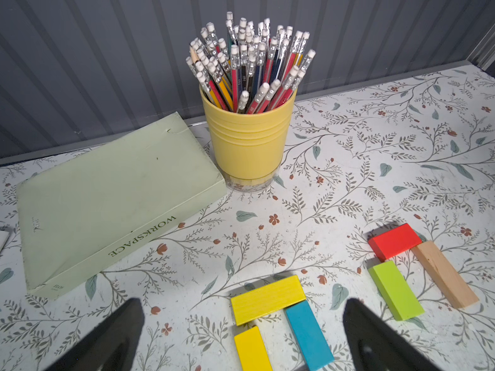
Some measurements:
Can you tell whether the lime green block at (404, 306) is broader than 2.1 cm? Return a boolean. True
